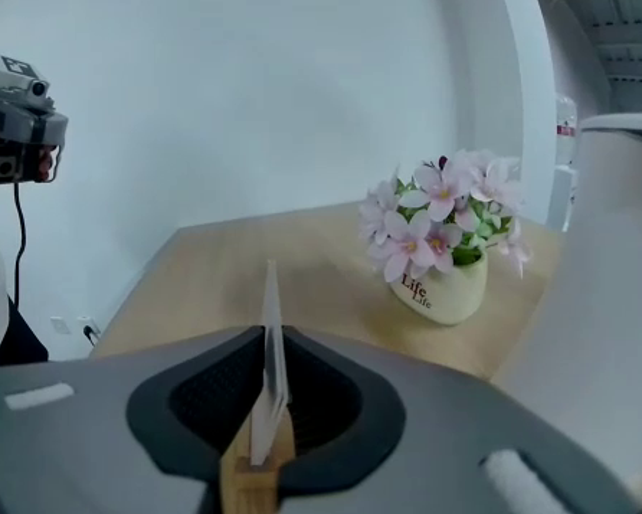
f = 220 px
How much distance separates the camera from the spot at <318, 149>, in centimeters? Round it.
Roughly 65 centimetres
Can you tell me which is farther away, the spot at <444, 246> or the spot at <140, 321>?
The spot at <140, 321>
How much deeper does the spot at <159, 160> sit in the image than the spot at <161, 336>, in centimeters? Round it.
Roughly 25 centimetres
